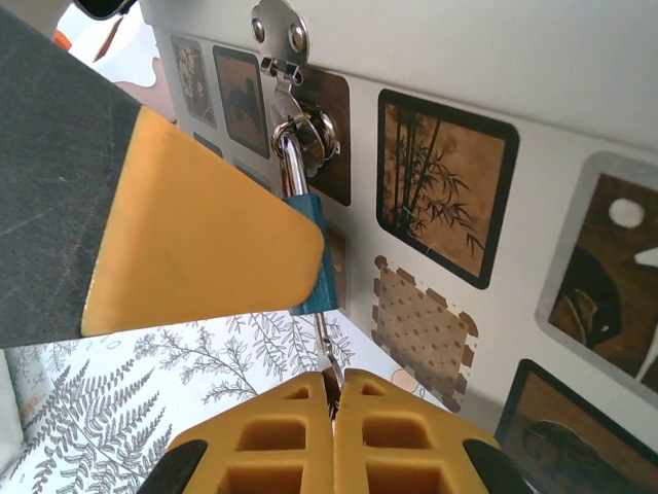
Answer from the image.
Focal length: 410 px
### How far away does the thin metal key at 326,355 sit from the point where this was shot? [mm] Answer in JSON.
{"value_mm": 93}

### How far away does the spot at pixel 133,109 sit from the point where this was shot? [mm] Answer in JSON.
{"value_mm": 60}

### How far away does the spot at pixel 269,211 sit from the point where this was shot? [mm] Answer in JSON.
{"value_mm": 72}

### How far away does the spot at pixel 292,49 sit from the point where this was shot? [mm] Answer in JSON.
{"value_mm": 85}

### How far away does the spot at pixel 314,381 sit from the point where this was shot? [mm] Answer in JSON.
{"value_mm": 85}

